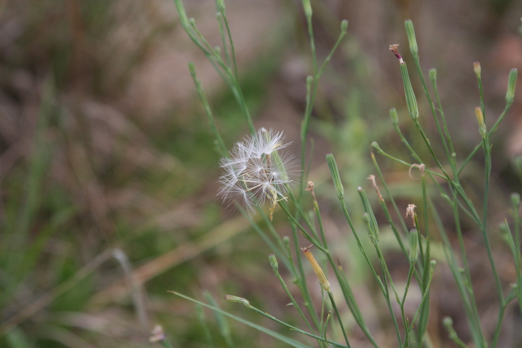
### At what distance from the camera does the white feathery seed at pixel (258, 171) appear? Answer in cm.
Looks like 20cm.

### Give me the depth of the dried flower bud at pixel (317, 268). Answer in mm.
Somewhere near 188mm.

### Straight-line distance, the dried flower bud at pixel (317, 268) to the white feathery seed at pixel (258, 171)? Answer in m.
They're about 0.04m apart.

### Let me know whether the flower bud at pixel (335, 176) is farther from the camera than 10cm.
Yes

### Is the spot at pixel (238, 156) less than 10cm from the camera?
No

